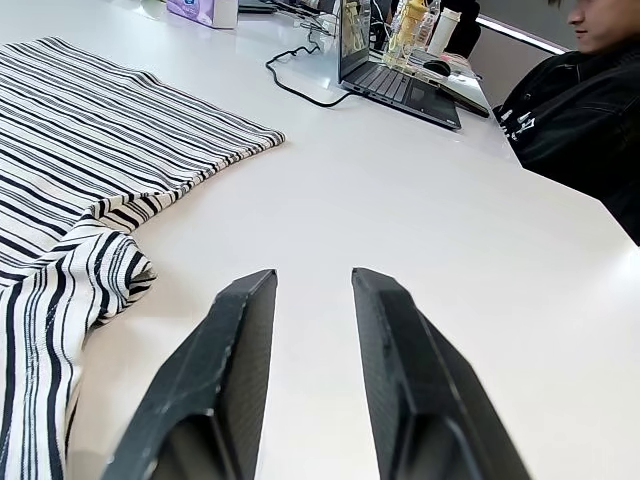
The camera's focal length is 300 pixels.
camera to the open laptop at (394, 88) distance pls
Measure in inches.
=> The depth is 25.3 in.
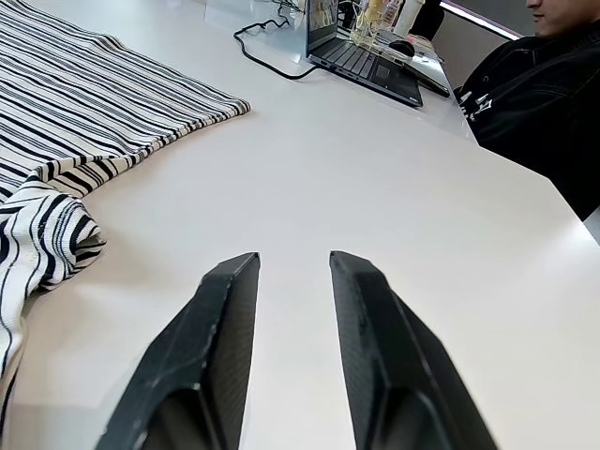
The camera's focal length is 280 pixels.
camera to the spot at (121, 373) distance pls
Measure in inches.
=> The depth is 4.8 in.
